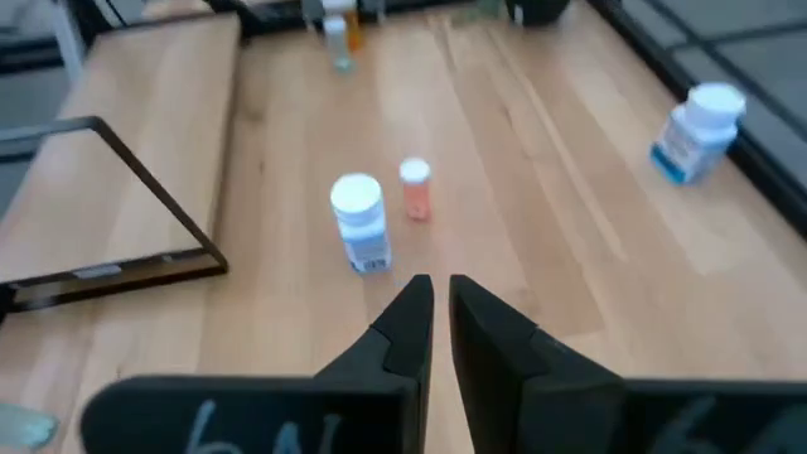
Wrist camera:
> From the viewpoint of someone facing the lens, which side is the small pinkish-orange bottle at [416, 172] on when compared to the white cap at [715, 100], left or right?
right
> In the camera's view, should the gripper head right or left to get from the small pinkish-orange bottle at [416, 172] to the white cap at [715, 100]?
right
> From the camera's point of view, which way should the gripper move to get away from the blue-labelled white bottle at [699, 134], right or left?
left
